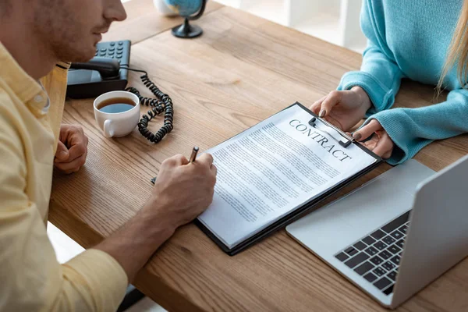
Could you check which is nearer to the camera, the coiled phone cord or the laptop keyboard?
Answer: The laptop keyboard.
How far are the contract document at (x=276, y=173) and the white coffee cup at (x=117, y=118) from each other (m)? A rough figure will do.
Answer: 0.3 m.
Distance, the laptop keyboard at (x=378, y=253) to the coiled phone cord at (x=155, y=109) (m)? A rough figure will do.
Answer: 0.5 m.
